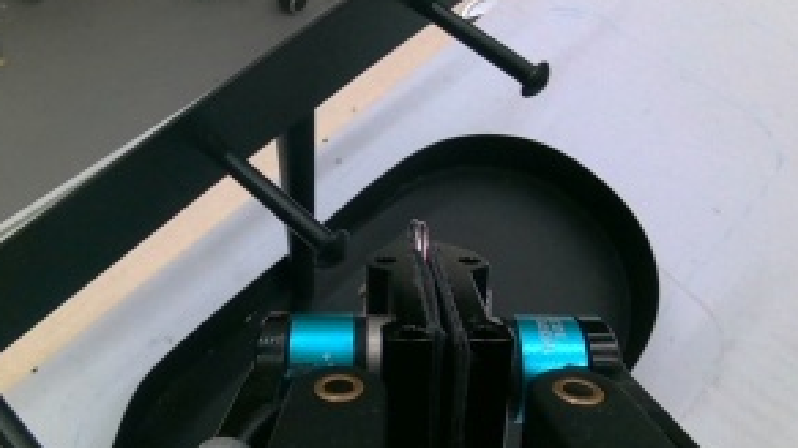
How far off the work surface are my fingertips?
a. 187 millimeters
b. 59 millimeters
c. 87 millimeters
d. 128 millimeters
a. 187 millimeters
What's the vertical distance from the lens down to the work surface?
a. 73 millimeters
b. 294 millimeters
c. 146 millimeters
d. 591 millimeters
b. 294 millimeters
